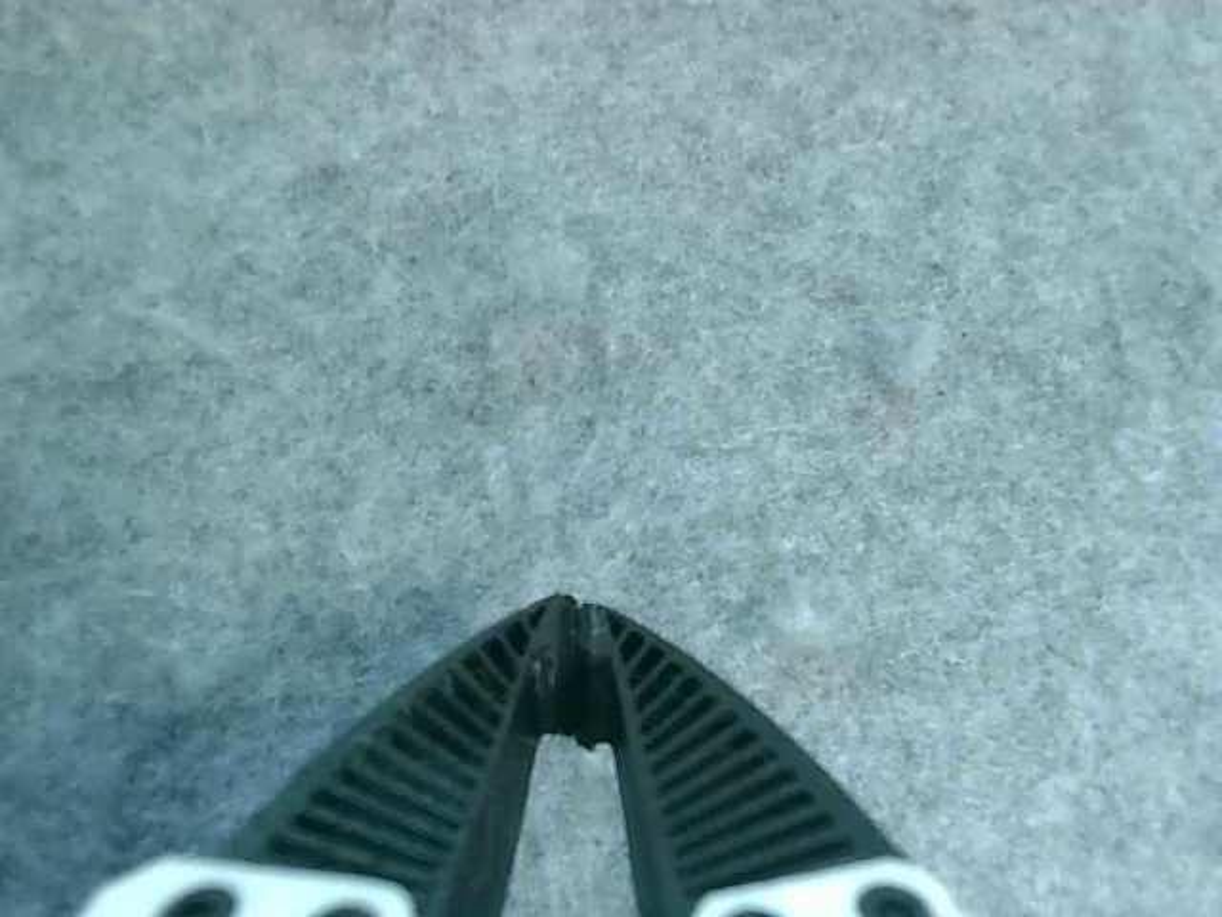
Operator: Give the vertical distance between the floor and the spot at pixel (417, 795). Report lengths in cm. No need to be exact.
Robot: roughly 6 centimeters
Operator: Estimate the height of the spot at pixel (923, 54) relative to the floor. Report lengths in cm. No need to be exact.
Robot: roughly 0 centimeters
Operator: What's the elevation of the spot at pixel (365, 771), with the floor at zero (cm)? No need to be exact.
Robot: roughly 6 centimeters
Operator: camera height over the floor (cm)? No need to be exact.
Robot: roughly 16 centimeters
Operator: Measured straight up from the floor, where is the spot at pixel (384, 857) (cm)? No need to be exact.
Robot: roughly 6 centimeters
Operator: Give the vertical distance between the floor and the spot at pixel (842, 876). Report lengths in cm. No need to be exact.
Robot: roughly 7 centimeters
